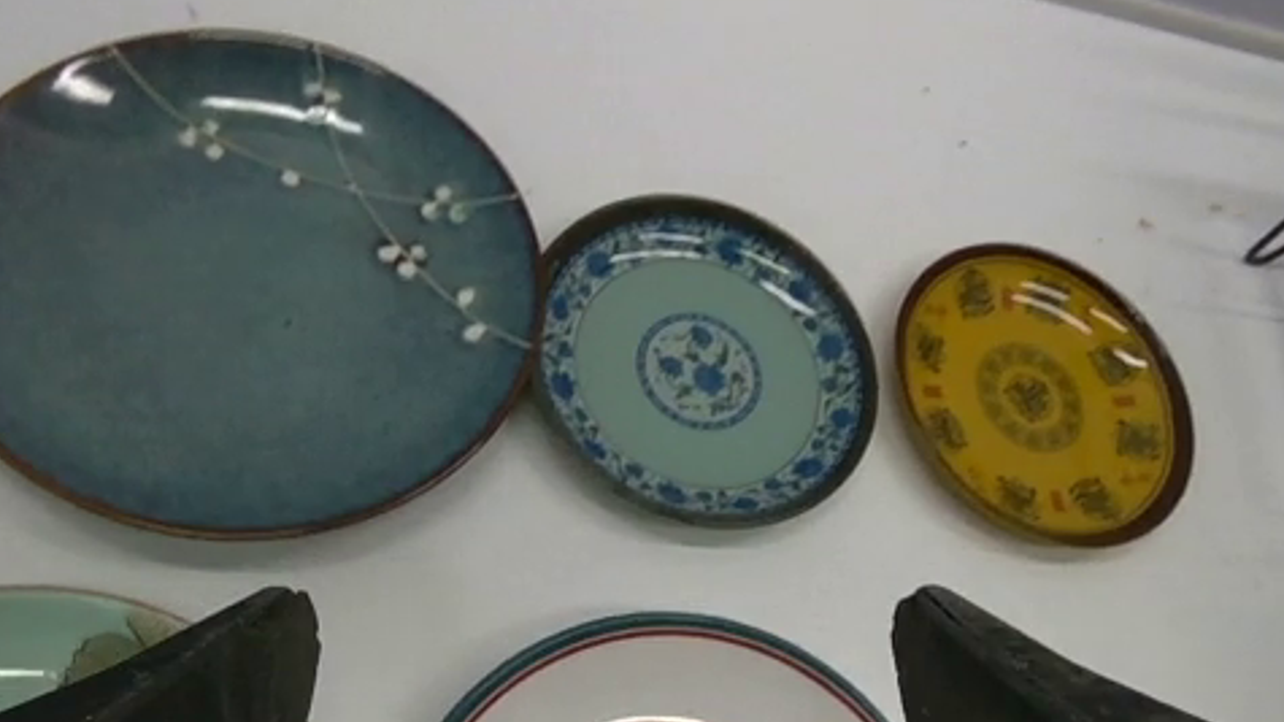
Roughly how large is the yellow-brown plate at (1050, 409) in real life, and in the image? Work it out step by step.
Real size ≈ 14.8 cm
Edges: (963, 251), (1123, 539)
Size in pixels = √((1123 - 963)² + (539 - 251)²) = 329 px
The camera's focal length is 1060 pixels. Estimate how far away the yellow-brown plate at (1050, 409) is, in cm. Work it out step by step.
Depth = focal length · real size / size in pixels = 1060 · 14.8 / 329 = 47.7 cm
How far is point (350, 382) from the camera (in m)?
0.386
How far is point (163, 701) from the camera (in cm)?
10.4
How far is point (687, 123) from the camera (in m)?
0.491
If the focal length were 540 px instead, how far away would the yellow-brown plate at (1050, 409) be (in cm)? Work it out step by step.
Depth = focal length · real size / size in pixels = 540 · 14.8 / 329 = 24.3 cm
